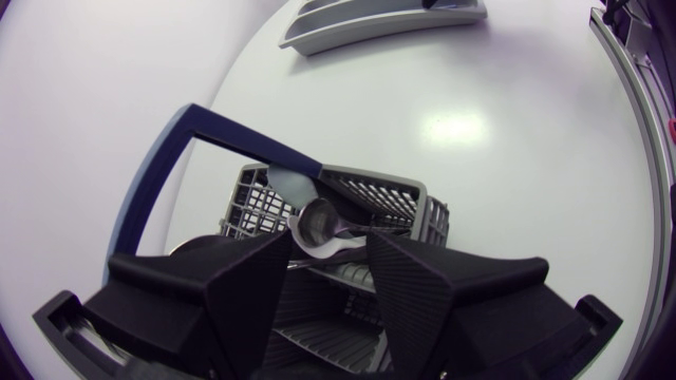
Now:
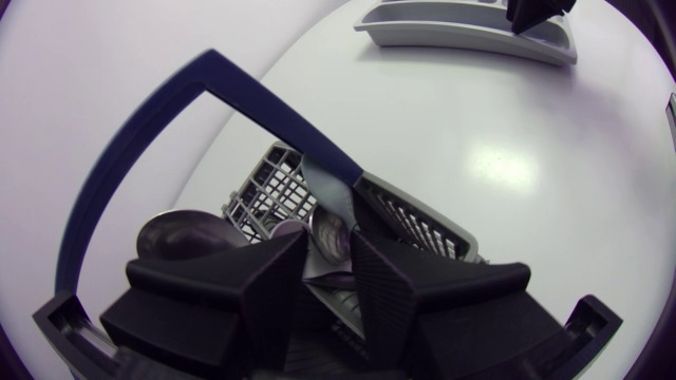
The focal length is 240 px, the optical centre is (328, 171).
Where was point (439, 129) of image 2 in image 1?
[380, 113]
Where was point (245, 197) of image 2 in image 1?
[233, 221]
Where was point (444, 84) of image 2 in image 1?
[373, 73]
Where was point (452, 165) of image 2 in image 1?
[400, 139]
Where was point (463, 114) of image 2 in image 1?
[396, 93]
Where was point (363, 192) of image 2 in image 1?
[327, 181]
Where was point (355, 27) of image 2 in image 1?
[280, 46]
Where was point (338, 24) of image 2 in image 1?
[264, 47]
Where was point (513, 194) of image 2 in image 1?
[461, 145]
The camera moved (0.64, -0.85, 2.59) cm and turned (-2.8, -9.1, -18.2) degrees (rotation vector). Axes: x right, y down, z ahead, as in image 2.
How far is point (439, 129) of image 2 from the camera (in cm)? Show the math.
In image 1: (380, 113)
Lens distortion: too large to triangulate
Estimated depth ~ 24.2 cm
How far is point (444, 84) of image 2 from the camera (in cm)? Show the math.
In image 1: (373, 73)
Lens distortion: too large to triangulate
Estimated depth ~ 26.9 cm
